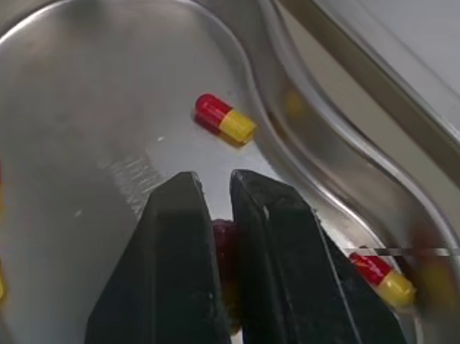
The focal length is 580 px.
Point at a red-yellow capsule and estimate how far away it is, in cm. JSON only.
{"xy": [227, 121], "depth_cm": 16.9}
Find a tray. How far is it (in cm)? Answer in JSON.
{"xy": [72, 61], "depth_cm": 18.6}
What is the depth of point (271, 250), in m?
0.072
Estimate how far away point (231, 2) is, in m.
0.184
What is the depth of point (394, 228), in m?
0.146
